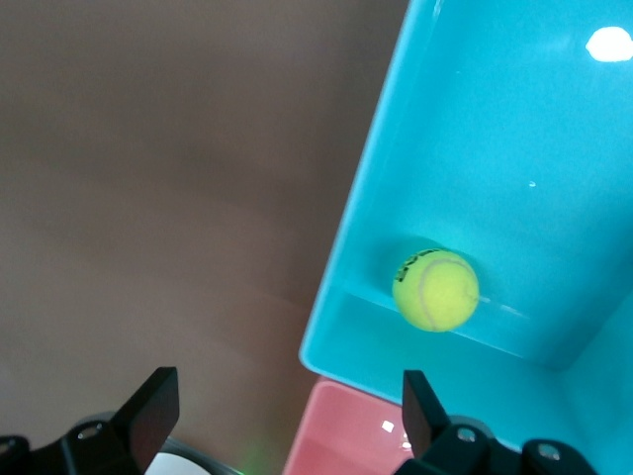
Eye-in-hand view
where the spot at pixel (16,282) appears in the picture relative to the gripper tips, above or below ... above
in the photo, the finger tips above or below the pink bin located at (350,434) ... above
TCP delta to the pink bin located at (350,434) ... right by 0.049 meters, then down by 0.192 meters, then forward by 0.247 meters
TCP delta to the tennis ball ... right by 0.092 meters, then up by 0.015 meters, then forward by 0.100 meters
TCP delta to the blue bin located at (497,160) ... right by 0.142 meters, then up by 0.103 meters, then forward by 0.124 meters
